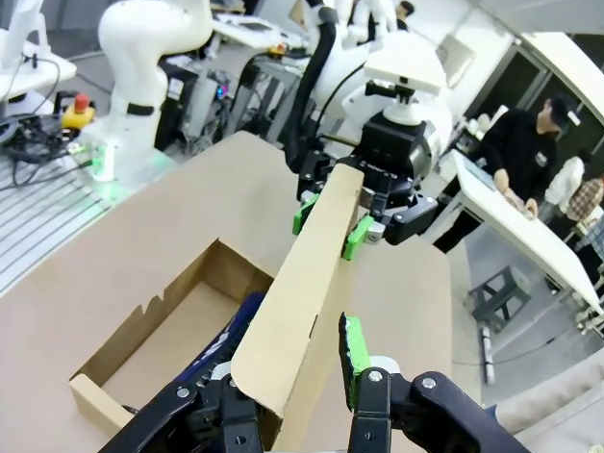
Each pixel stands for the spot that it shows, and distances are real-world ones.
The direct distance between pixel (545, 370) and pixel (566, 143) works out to 197.1 inches.
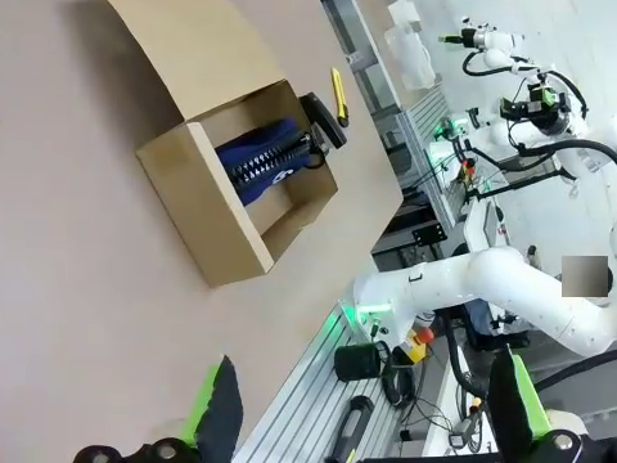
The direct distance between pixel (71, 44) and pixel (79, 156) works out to 5.2 inches.
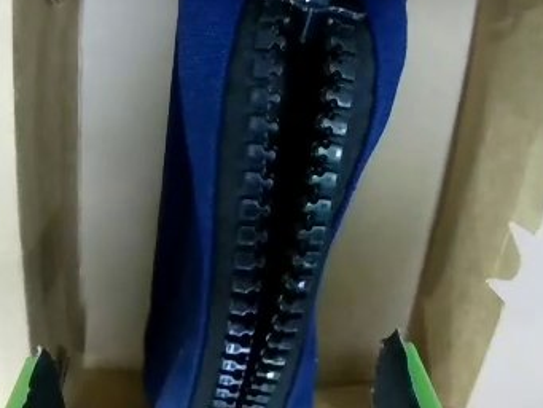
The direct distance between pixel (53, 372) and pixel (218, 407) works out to 3.5 inches.
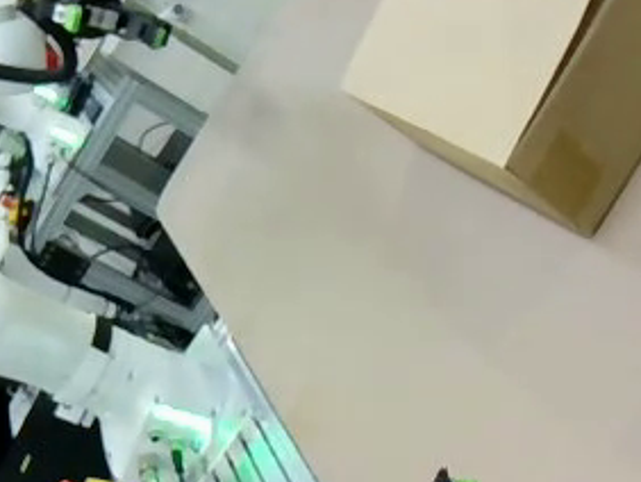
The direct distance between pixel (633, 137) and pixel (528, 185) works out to 3.2 inches.
